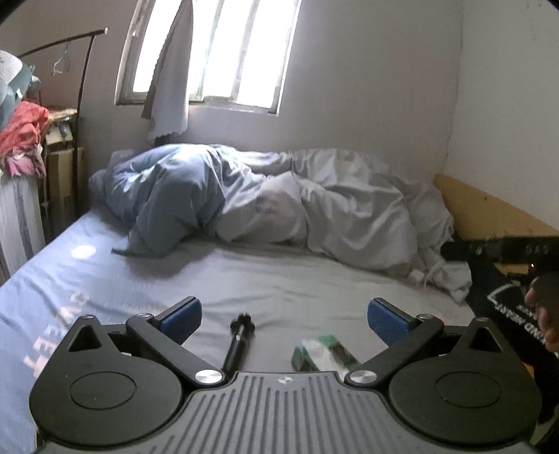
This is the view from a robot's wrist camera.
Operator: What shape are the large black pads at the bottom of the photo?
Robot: Round, like discs
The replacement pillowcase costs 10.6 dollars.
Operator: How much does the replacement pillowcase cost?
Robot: The replacement pillowcase costs 10.6 dollars.
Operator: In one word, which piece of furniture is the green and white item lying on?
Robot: Bed
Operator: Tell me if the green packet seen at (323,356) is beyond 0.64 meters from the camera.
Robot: no
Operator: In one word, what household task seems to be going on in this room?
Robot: Tidying
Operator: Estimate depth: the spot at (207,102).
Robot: 1.169 meters
